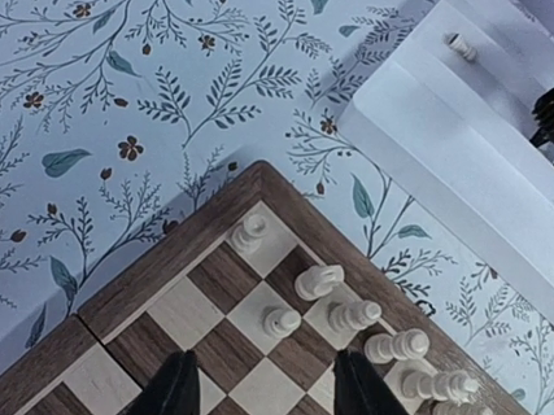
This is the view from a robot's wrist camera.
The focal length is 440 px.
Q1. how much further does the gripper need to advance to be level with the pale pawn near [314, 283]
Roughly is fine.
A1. Close to 4in.

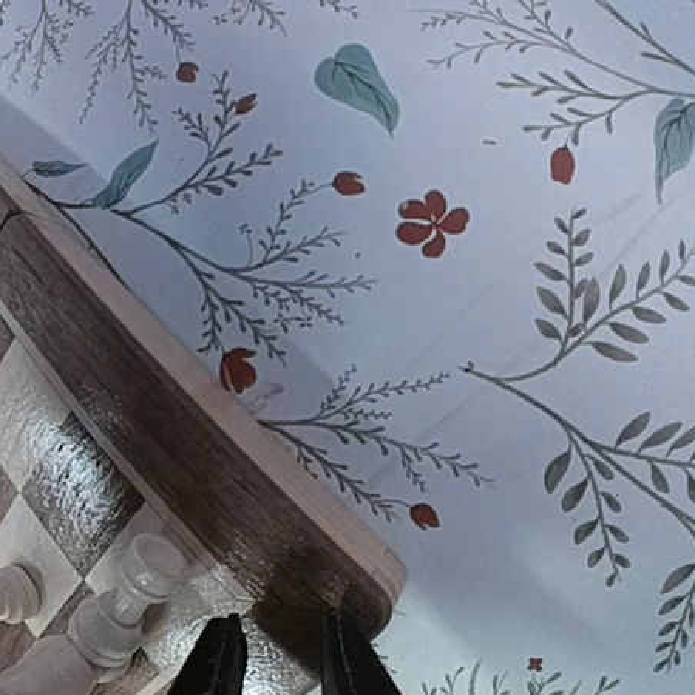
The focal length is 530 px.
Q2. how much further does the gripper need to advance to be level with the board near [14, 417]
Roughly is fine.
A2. Close to 2in.

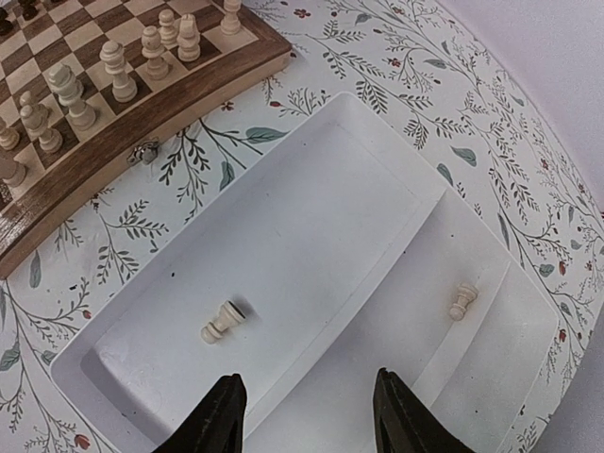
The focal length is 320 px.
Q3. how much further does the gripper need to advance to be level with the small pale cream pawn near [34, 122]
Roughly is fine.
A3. Close to 3in.

